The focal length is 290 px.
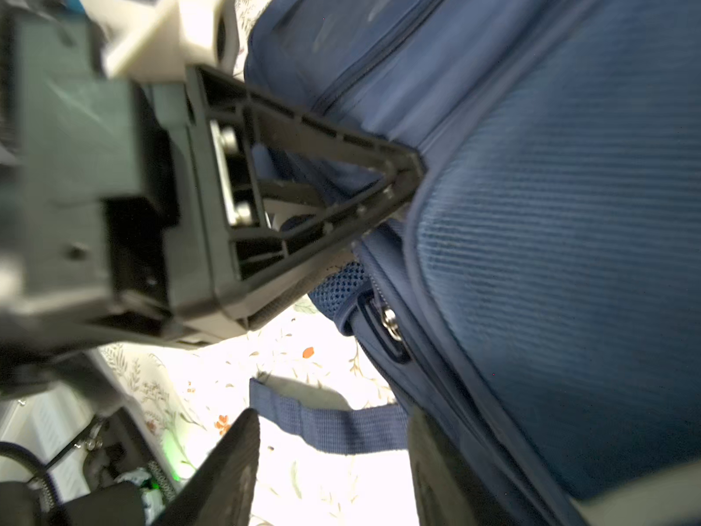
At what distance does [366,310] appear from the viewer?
167mm

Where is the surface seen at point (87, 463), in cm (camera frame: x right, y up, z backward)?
(-25.5, -18.2, -27.9)

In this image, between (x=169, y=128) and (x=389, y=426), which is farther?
(x=389, y=426)

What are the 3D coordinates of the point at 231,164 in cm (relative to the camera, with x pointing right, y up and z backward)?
(-3.7, 2.9, -8.9)

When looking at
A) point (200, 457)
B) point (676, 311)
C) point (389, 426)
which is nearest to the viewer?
point (676, 311)

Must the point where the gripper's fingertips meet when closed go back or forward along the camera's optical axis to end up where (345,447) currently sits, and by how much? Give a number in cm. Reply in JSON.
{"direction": "forward", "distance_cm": 9.6}

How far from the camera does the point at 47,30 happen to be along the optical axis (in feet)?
0.213

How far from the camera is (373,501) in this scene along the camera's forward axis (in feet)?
0.603

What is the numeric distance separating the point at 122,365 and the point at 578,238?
15.53 inches

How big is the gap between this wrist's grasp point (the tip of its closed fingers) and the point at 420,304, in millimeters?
48

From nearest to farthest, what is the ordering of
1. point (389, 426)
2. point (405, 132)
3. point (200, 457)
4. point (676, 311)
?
point (676, 311) → point (405, 132) → point (389, 426) → point (200, 457)

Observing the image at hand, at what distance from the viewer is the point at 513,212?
90 millimetres

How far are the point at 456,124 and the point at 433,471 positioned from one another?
100 mm

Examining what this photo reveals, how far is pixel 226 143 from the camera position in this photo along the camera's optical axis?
8.6 centimetres

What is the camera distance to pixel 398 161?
0.110 meters

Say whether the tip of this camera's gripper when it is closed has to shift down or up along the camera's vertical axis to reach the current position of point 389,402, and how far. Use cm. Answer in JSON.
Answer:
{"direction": "down", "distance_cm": 3.5}

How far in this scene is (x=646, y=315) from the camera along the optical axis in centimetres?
8.0

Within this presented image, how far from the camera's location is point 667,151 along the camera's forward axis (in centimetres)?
7.7

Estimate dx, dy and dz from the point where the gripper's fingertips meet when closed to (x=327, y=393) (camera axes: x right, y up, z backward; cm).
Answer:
(-1.1, -3.8, -11.5)

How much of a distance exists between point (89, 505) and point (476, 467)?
0.277 m

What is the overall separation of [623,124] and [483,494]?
0.092 metres

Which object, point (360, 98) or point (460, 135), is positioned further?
point (360, 98)

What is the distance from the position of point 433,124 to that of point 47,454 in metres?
0.507

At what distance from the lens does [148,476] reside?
24.9 centimetres

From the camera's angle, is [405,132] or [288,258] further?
[405,132]

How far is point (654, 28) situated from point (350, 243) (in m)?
0.098

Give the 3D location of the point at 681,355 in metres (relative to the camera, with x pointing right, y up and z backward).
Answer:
(0.082, -0.021, -0.078)
